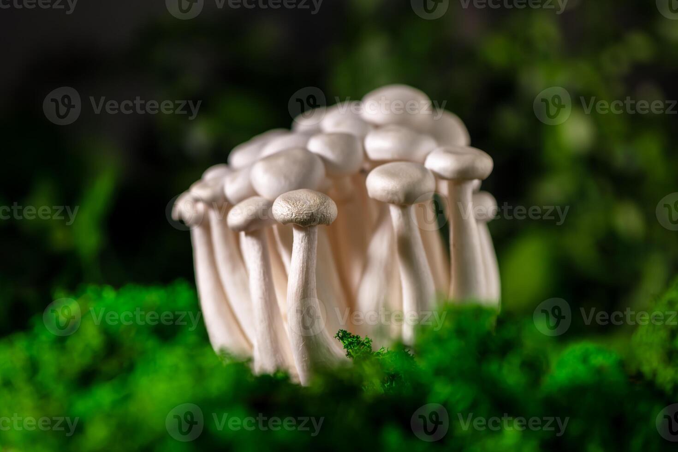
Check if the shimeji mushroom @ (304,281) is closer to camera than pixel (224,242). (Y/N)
Y.
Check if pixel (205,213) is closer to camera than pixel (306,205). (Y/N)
N.
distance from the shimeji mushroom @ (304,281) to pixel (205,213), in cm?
6.4
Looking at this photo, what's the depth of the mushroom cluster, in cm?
30.6
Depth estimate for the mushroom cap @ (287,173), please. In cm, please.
26.8
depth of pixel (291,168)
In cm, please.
26.9
